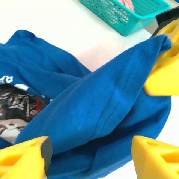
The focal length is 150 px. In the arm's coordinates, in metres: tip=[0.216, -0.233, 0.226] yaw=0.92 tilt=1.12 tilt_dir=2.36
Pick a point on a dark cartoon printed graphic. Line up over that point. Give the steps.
Dark cartoon printed graphic: pixel (4, 111)
Where the gripper would land: (80, 157)
Gap right in the picture ~ -0.111 m
Gap up in the picture ~ 0.095 m
Picture right, in the arm's axes = (cos(yaw), sin(yaw)) = (cos(0.92), sin(0.92)) = (0.606, 0.796)
Picture up, in the arm's axes = (-sin(yaw), cos(yaw)) = (-0.796, 0.606)
Move = gap right * picture right + gap up * picture up = -0.111 * (0.606, 0.796) + 0.095 * (-0.796, 0.606) = (-0.143, -0.031) m
Target = tip + move = (0.216, -0.233) + (-0.143, -0.031) = (0.073, -0.264) m
Distance to move = sqrt((-0.143)**2 + (-0.031)**2) = 0.146 m
Lined up before moving (within 0.02 m)? 0.146 >= 0.02, so no
